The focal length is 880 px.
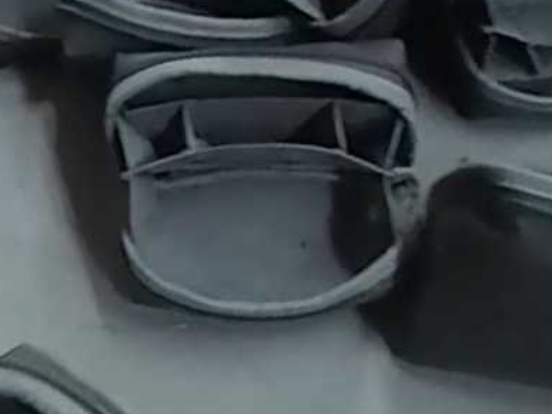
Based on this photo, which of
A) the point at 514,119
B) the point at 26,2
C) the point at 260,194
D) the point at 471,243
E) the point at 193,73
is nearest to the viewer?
the point at 471,243

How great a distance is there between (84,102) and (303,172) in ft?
0.58

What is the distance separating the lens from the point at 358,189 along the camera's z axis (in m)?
0.51

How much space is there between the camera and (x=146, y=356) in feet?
1.62

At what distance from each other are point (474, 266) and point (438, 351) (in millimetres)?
73

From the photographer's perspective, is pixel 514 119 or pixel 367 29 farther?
pixel 514 119

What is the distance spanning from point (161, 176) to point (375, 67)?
13.7cm

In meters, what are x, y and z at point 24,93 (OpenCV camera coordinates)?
(-0.177, -0.080, 0.615)

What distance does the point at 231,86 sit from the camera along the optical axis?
471 millimetres

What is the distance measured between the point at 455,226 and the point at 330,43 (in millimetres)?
126

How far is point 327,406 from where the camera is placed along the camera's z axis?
48.5 cm

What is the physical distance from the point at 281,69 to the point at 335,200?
9.5 cm

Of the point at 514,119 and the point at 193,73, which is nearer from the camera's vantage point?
the point at 193,73

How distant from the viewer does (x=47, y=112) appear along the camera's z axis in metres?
0.60

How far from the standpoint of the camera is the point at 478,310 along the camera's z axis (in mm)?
439

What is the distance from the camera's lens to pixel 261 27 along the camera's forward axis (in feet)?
1.66

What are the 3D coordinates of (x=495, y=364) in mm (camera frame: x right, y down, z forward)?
(116, 83, 465)

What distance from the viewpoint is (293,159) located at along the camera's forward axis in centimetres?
50.9

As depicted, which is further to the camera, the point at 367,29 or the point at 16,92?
the point at 16,92

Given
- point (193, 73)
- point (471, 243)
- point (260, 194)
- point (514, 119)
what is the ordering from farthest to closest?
point (514, 119)
point (260, 194)
point (193, 73)
point (471, 243)

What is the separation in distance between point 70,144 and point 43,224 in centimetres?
6.4

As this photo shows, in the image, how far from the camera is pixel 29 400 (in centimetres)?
31.2

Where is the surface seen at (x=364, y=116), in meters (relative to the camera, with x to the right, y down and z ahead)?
(0.048, -0.049, 0.487)
